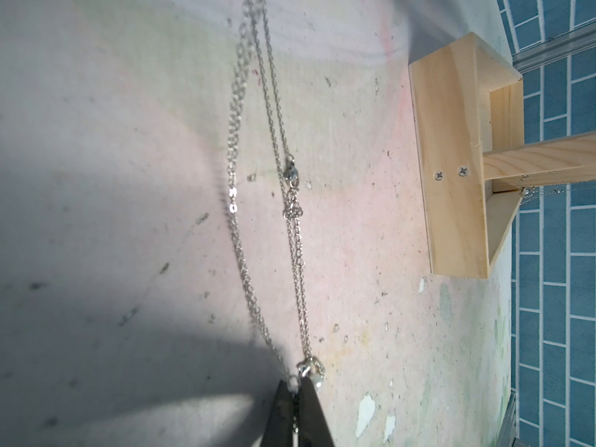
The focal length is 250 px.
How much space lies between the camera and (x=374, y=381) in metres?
0.142

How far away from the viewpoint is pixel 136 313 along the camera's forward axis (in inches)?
2.47

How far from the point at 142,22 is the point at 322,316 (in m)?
0.112

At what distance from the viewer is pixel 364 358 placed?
5.35 inches

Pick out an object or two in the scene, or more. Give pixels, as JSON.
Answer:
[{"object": "necklace", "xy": [291, 174]}]

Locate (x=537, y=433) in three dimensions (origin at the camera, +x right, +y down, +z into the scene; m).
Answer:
(0.558, 0.456, 0.559)

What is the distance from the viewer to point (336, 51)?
125 millimetres

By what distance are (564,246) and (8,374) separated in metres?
0.804

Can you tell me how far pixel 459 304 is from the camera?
0.267 m

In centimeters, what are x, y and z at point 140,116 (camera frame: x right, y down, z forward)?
(-4.1, -2.6, 6.6)

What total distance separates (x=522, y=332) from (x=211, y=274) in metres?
0.790

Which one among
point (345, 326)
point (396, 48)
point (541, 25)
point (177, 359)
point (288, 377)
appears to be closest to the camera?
point (177, 359)

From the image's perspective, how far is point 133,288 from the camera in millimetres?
62

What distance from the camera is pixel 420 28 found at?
200 mm

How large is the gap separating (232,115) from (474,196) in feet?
0.559

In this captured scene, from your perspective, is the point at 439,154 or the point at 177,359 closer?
the point at 177,359

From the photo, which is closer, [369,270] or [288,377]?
[288,377]

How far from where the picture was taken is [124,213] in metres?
0.062
